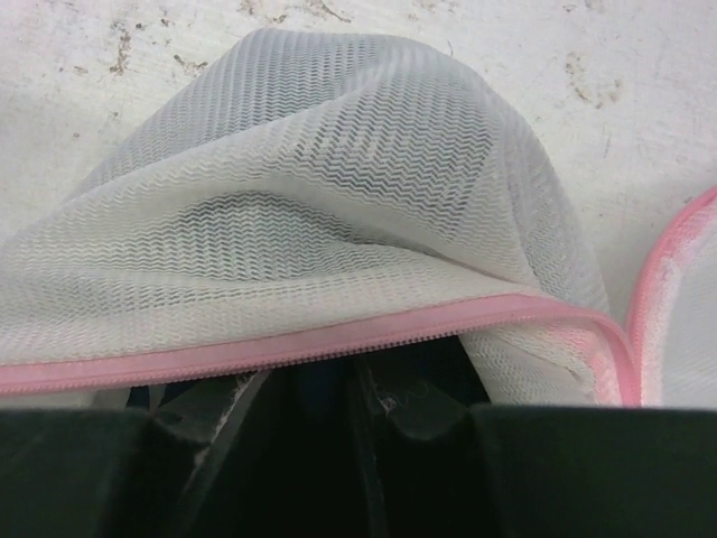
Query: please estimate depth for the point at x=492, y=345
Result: Looks like 10.6 centimetres.
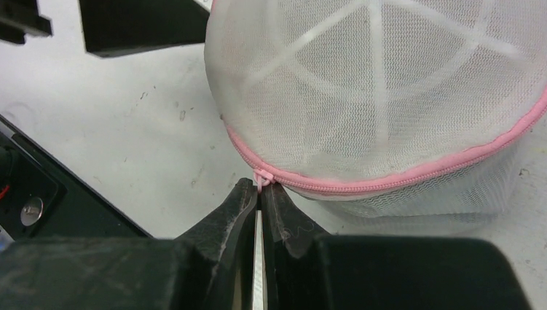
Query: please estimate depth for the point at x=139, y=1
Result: Looks like 16.9 centimetres.
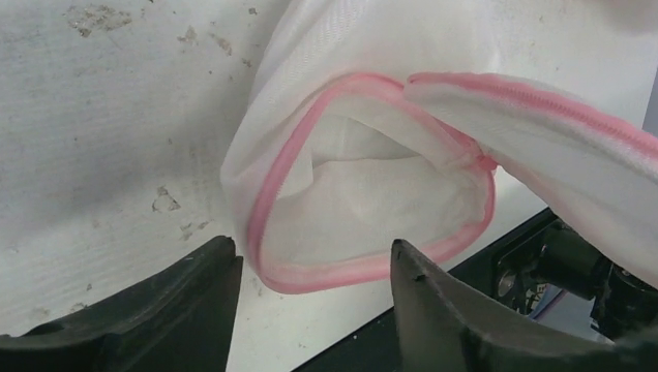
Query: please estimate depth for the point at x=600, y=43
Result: Looks like 43.9 centimetres.
